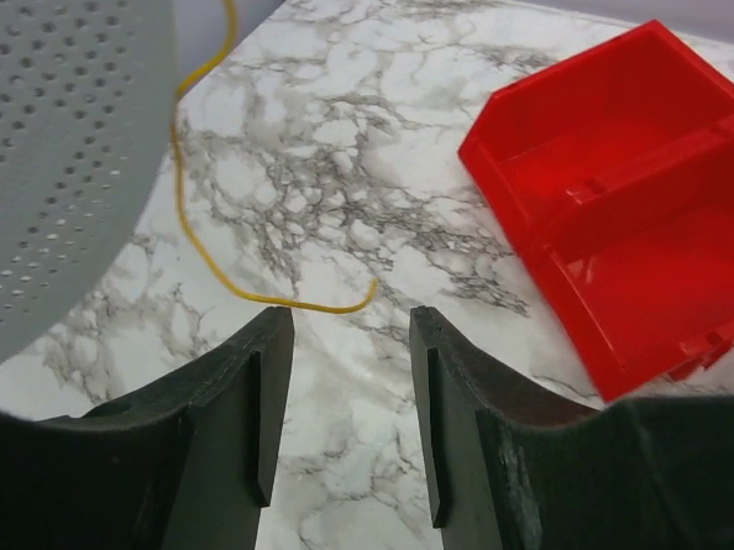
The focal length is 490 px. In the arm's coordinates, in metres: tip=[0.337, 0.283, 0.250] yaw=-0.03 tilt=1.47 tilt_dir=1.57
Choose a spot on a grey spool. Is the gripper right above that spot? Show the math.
Grey spool: pixel (74, 73)
Spot straight below the gripper: (454, 463)
Error right in the picture ≈ -0.042 m
Error up in the picture ≈ 0.032 m
Picture right, in the arm's axes = (cos(yaw), sin(yaw)) = (cos(-0.03), sin(-0.03)) = (1.000, -0.030)
Picture up, in the arm's axes = (-sin(yaw), cos(yaw)) = (0.030, 1.000)
Move = error right × picture right + error up × picture up = -0.042 × (1.000, -0.030) + 0.032 × (0.030, 1.000) = (-0.041, 0.033) m
Goal = tip + move = (0.337, 0.283) + (-0.041, 0.033) = (0.296, 0.316) m
Length of the move = √((-0.041)² + 0.033²) = 0.053 m
Lined up (within 0.02 m)? 0.053 ≥ 0.02, so no
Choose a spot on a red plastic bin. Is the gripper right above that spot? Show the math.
Red plastic bin: pixel (667, 225)
Spot straight below the gripper: (454, 463)
Error right in the picture ≈ 0.185 m
Error up in the picture ≈ 0.159 m
Picture right, in the arm's axes = (cos(yaw), sin(yaw)) = (cos(-0.03), sin(-0.03)) = (1.000, -0.030)
Picture up, in the arm's axes = (-sin(yaw), cos(yaw)) = (0.030, 1.000)
Move = error right × picture right + error up × picture up = 0.185 × (1.000, -0.030) + 0.159 × (0.030, 1.000) = (0.190, 0.153) m
Goal = tip + move = (0.337, 0.283) + (0.190, 0.153) = (0.527, 0.436) m
Length of the move = √(0.190² + 0.153²) = 0.244 m
Lined up (within 0.02 m)? 0.244 ≥ 0.02, so no
